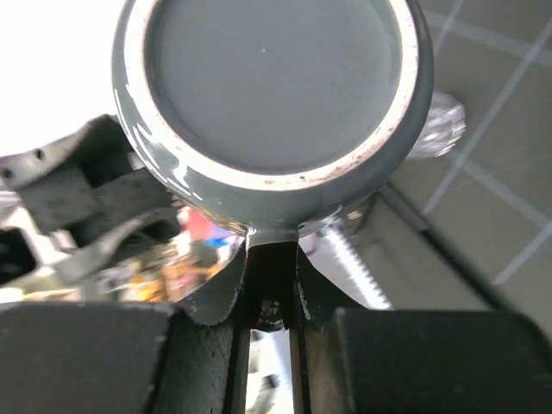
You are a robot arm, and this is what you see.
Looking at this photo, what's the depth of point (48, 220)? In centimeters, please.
approx. 23.8 centimeters
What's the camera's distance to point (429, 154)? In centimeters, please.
approx. 37.9 centimeters
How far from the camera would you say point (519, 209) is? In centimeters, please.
approx. 29.6 centimeters
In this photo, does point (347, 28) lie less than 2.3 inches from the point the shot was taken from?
no
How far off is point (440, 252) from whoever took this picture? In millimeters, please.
approx. 372 millimeters
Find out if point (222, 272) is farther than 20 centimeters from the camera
no
